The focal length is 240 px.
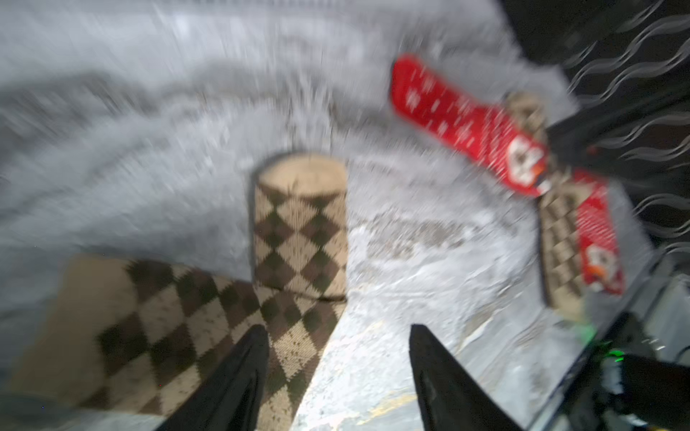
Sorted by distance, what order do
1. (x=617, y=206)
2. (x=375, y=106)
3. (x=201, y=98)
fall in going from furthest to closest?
(x=617, y=206) > (x=375, y=106) > (x=201, y=98)

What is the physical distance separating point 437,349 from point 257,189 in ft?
0.551

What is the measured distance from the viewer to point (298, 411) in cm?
17.5

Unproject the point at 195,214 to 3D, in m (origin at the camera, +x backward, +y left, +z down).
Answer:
(-0.180, 0.108, 0.007)

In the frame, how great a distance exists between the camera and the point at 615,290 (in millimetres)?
339

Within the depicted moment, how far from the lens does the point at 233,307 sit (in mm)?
171

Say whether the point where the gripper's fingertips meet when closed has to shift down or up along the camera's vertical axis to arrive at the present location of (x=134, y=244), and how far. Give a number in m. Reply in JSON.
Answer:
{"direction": "up", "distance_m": 0.025}

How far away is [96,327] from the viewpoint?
145 mm

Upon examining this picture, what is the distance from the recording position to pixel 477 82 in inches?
13.82

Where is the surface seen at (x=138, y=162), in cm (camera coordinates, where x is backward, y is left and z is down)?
(-17.5, 14.7, -2.9)

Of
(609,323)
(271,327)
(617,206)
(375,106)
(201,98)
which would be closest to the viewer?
(271,327)

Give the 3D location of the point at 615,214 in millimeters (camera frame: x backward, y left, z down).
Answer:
(-392, -447, 15)

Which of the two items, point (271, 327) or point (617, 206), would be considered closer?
point (271, 327)

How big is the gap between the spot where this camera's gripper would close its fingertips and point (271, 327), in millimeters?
98

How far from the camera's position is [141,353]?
0.148 m

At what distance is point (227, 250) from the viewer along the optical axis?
7.14 inches

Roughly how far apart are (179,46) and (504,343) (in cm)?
40.8

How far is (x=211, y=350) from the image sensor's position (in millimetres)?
160

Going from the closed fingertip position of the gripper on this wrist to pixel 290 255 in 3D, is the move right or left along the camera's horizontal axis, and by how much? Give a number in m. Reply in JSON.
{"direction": "left", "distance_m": 0.040}

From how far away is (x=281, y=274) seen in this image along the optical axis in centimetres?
18.7

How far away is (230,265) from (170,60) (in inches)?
6.57

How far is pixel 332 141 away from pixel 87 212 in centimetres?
18.7

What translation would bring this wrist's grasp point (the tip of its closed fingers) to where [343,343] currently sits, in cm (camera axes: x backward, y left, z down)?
(-10.1, -0.2, 5.5)

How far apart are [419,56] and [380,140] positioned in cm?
14.5

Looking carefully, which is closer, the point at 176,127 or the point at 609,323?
the point at 176,127

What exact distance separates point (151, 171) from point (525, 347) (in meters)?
0.386

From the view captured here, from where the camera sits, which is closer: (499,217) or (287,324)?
(287,324)
